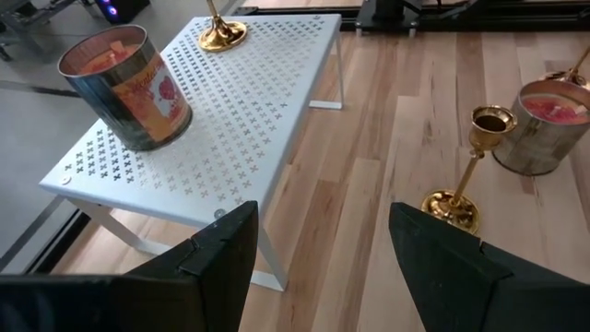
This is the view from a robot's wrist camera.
| in-plane offset from the tool axis to the candle jar located at (113, 68) (cm; count right and down as positive) | (-15.0, -5.0) |
| tool tip to the candle jar located at (113, 68) along axis (cm) | 14.0 |
| the gold holder located at (445, 203) ahead of fingertips along the gripper's pointing direction (cm) | 22.6 |
| the gold holder located at (445, 203) left/right of gripper | right |
